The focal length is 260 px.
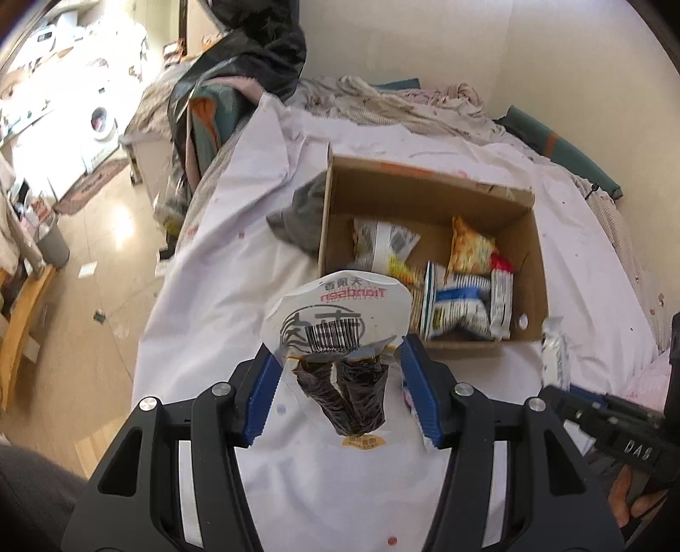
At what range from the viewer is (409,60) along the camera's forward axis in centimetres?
124.1

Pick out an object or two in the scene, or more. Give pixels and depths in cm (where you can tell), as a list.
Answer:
- open cardboard box [537, 259]: 27.2 cm
- grey cloth [297, 216]: 38.3 cm
- white sheet [237, 272]: 34.6 cm
- yellow packet [469, 249]: 31.5 cm
- floor [106, 237]

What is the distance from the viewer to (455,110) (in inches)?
35.07

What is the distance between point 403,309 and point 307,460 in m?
0.207

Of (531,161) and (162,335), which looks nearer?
(162,335)

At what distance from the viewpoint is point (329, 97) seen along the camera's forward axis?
1.015 meters

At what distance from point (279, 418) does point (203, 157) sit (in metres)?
0.541

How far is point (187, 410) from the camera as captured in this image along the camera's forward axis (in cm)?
6.8

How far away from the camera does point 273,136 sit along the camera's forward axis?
50.3 centimetres

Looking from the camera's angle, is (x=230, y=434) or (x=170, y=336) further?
(x=170, y=336)

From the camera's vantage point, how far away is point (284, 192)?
48.4 cm

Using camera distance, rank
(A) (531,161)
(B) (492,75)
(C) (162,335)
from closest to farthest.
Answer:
1. (C) (162,335)
2. (A) (531,161)
3. (B) (492,75)

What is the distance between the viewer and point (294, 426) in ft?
0.758

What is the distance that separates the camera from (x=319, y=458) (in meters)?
0.211

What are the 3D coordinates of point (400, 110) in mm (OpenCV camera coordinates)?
(223, -616, 842)

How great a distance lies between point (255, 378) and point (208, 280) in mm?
294

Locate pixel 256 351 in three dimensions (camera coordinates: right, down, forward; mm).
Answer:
(-97, 90, 276)

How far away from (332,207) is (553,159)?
1.355 meters
